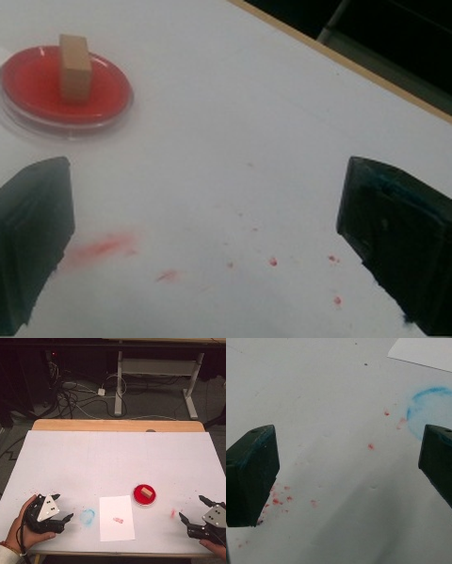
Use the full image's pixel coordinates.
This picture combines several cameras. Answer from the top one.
> What distance is the block near 74,67 from the camera at?
about 17.7 centimetres
> Compute the depth of the spot at 323,190 in camera coordinates.
about 25.1 centimetres
> The spot at 341,114 is how far from the camera?
about 34.5 centimetres
> How far from the block near 74,67 is the spot at 82,245?
about 9.3 centimetres
> Compare the spot at 282,141 with the spot at 82,245: which one is closer to the camera?
the spot at 82,245
